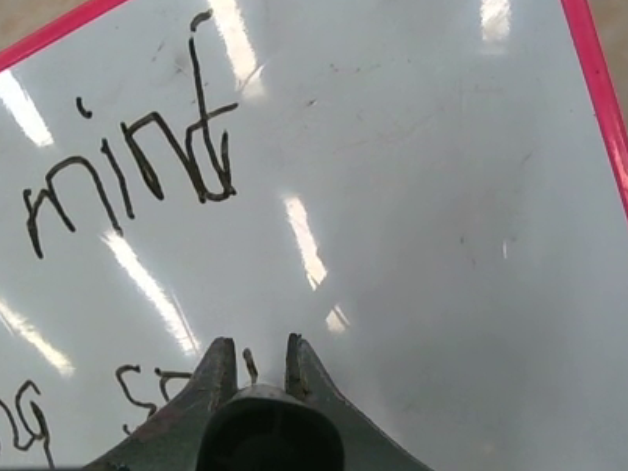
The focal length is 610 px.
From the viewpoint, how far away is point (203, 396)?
0.360ft

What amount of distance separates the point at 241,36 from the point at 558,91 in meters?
0.09

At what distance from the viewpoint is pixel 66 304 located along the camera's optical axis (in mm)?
224

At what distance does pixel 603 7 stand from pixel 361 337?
10.45 inches

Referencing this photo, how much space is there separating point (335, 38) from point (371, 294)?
0.255ft

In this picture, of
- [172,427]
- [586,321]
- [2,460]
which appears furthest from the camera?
[2,460]

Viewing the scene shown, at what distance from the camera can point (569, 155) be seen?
0.17 metres

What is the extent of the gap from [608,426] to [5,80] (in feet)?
0.73

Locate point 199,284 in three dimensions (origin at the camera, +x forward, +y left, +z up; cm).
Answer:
(21.1, 4.0, -1.7)

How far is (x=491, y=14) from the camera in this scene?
171mm

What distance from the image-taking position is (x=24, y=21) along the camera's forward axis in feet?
2.05

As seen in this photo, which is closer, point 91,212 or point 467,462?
point 467,462

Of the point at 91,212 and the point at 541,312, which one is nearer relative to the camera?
the point at 541,312

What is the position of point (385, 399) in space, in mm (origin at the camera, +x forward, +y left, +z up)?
(195, -23, -53)

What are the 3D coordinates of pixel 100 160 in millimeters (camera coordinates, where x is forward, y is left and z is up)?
(207, 73, 26)

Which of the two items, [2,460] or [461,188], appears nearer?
[461,188]

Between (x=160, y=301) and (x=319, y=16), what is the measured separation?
0.358 ft

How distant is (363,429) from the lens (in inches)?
3.63

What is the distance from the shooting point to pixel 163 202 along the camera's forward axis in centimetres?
20.5

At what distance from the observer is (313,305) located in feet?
0.66

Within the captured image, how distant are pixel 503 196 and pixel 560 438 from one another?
7.4 centimetres

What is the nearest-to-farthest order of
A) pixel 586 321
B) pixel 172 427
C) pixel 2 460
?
pixel 172 427 < pixel 586 321 < pixel 2 460

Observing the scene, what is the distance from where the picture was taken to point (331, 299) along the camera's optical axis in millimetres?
198
